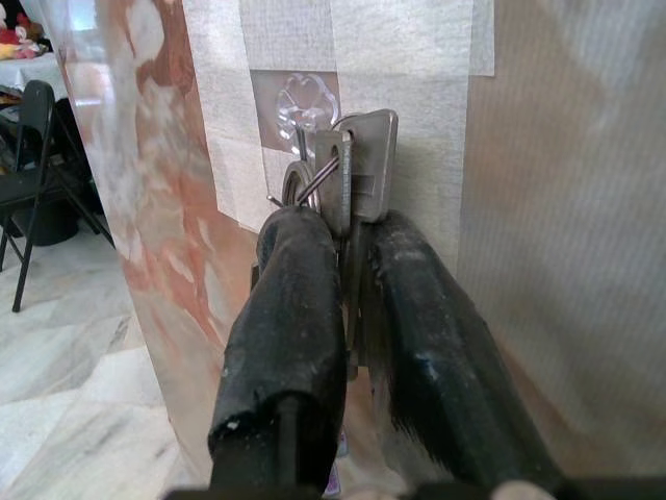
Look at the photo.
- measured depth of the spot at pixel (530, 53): 0.076 metres
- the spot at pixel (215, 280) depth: 0.208 metres
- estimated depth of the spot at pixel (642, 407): 0.085 metres
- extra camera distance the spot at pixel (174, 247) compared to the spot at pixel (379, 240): 0.130 metres
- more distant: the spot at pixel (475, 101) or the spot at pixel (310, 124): the spot at pixel (310, 124)
